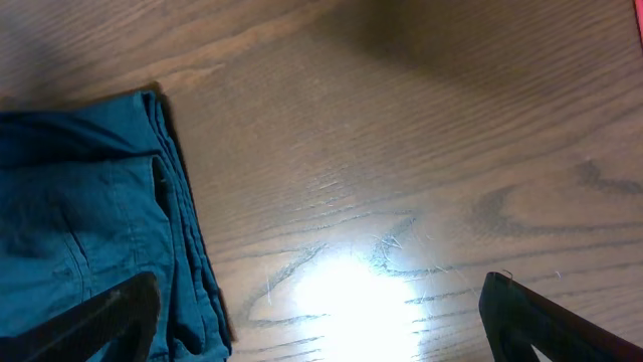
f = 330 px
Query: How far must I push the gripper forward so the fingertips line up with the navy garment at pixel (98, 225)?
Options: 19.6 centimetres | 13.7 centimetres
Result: 19.6 centimetres
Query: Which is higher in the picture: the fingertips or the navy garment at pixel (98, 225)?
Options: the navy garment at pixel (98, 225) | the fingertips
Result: the navy garment at pixel (98, 225)
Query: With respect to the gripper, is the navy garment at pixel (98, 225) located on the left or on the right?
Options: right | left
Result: left
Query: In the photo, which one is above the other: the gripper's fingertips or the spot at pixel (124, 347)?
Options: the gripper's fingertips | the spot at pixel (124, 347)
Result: the gripper's fingertips
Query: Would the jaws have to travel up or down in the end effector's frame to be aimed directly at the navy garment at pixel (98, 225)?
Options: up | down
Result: down
